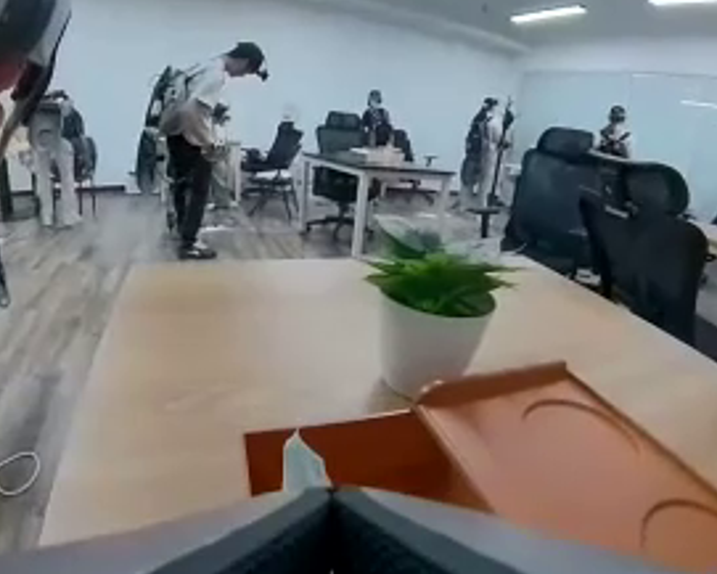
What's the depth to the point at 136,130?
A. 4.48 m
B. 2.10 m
A.
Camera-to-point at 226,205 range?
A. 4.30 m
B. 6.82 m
A.
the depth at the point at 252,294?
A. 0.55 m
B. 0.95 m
A.
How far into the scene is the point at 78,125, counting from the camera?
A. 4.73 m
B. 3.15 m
B.
